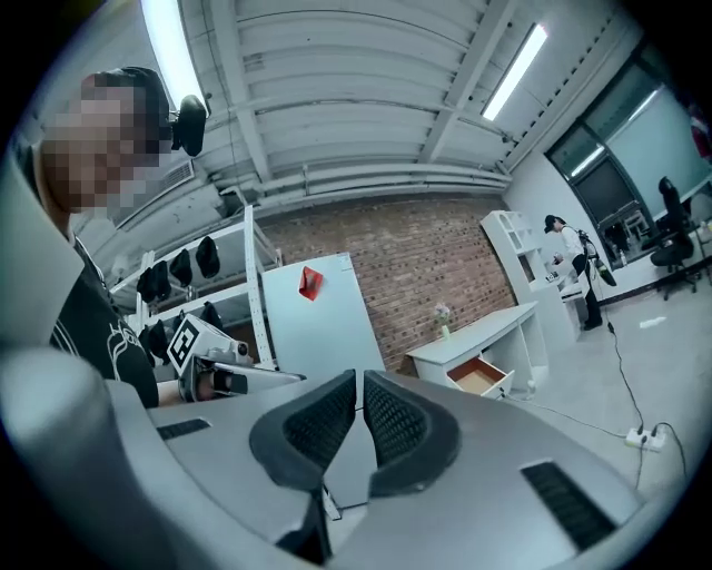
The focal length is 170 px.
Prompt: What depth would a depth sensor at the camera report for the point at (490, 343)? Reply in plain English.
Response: Approximately 1.02 m.

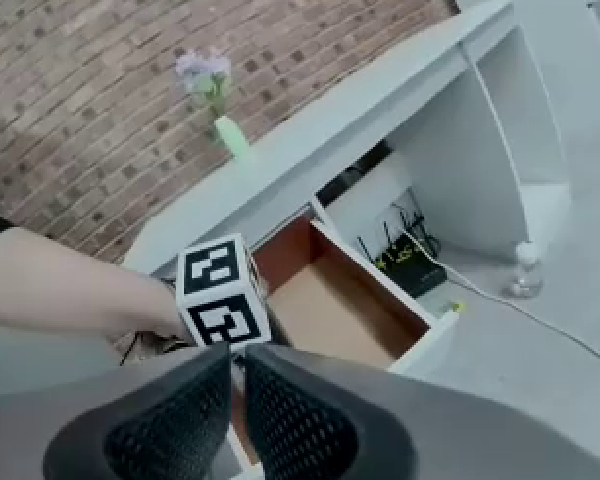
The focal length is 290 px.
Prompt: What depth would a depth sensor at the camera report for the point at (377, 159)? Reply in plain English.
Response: Approximately 1.11 m.

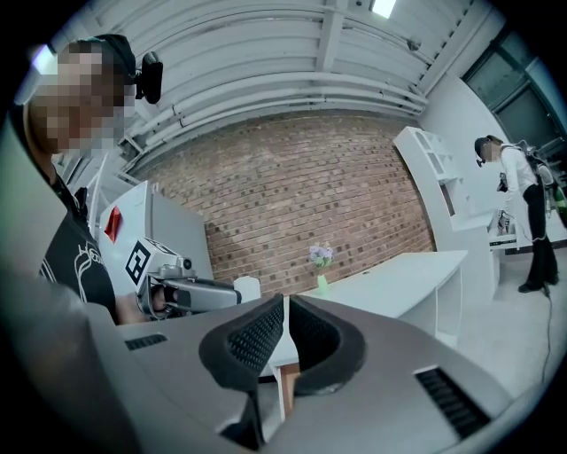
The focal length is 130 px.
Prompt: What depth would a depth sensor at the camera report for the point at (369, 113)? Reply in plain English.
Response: Approximately 1.41 m.

